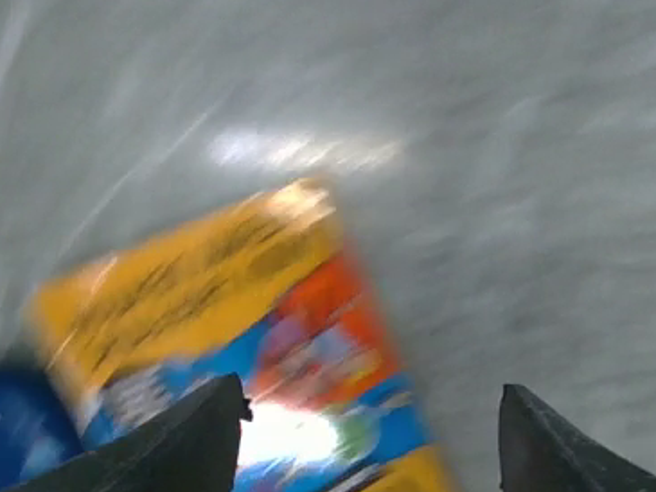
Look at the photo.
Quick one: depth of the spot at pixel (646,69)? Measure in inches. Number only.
12.4
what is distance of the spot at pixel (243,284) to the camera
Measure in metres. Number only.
0.302
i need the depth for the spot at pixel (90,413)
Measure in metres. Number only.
0.304
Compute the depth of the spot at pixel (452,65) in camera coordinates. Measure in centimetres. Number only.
31.8
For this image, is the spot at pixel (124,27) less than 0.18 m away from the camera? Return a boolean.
false
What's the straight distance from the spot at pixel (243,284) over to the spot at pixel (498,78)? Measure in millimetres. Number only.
146
